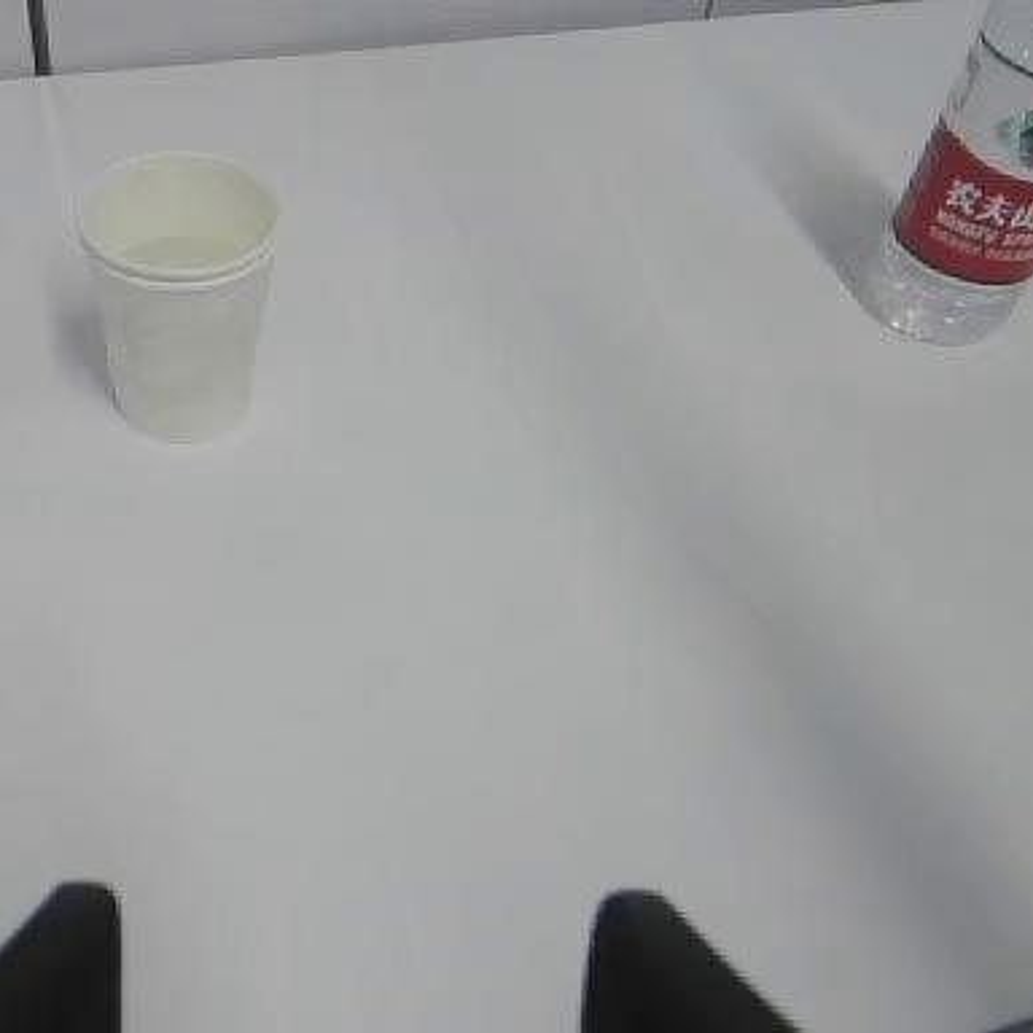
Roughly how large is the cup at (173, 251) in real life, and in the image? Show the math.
Real size: about 10.0 cm
Edge pixels: (147, 430), (188, 153)
Size in the image = sqrt((188 - 147)^2 + (430 - 153)^2) = 280 px
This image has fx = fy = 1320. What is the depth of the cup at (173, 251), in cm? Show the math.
Depth = focal length * real size / size in the image = 1320 * 10.0 / 280 = 47.1 cm
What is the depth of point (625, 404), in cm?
52.6
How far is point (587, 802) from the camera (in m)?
0.401
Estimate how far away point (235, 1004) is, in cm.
35.2
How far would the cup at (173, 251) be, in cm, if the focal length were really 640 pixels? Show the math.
Depth = focal length * real size / size in the image = 640 * 10.0 / 280 = 22.9 cm
